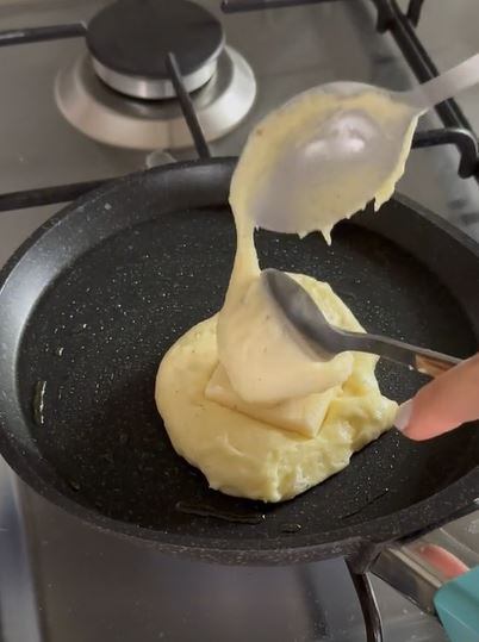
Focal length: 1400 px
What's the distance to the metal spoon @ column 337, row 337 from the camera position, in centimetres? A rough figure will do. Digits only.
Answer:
60
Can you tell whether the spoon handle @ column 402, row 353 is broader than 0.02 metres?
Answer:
No.
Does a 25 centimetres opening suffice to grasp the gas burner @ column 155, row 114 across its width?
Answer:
Yes.
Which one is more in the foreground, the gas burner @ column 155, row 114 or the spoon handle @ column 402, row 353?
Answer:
spoon handle
